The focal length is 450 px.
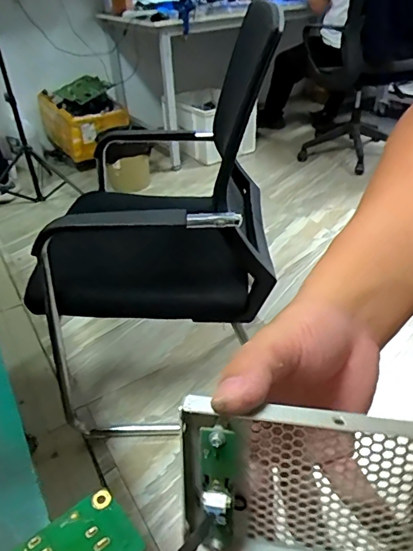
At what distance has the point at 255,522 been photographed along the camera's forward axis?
0.712ft

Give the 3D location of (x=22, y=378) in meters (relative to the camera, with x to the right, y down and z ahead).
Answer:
(-0.519, 0.291, 1.266)

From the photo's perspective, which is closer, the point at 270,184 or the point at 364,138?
the point at 270,184

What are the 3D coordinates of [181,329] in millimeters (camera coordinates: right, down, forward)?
(-77, 167, 1404)

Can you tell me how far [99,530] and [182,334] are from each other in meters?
1.24

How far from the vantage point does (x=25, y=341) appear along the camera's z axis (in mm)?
1395

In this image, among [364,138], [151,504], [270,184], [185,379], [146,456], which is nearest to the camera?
[151,504]

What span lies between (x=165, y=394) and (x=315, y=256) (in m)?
0.88

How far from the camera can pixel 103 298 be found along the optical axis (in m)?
0.91

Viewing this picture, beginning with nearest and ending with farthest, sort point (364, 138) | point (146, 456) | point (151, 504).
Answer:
point (151, 504)
point (146, 456)
point (364, 138)

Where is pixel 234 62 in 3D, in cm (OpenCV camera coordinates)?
(6.4, -48.8, 104.7)

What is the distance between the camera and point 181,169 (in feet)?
8.52

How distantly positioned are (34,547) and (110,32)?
254.1cm

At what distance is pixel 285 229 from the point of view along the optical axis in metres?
1.94

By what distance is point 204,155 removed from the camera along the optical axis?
2.59 m

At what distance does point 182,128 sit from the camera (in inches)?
100.21

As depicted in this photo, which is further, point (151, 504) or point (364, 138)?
point (364, 138)

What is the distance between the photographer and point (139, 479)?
1.04 meters

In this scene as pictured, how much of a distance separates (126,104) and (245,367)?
2631 millimetres

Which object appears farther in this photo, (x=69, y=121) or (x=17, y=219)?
(x=69, y=121)

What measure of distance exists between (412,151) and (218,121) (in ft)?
2.80

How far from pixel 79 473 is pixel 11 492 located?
3.059ft

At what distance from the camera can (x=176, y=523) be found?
97.2 centimetres
